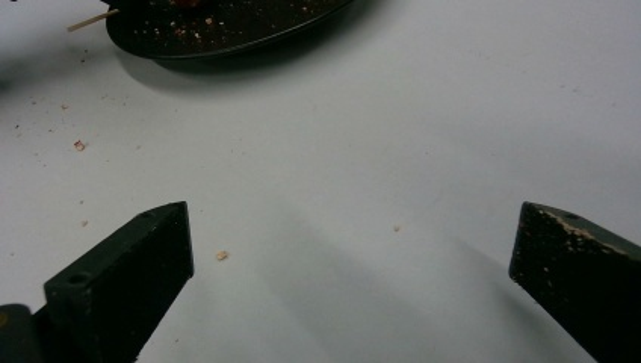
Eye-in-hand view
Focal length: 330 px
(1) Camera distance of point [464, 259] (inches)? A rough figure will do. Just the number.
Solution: 4
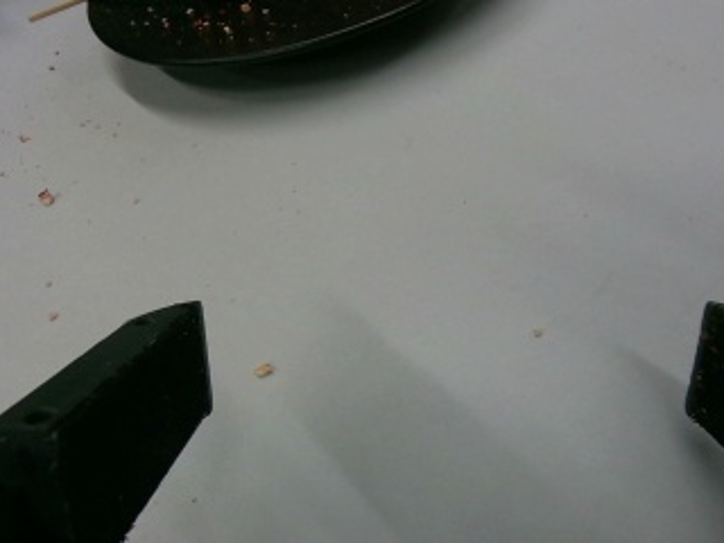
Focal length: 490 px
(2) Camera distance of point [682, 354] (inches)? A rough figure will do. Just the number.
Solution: 4
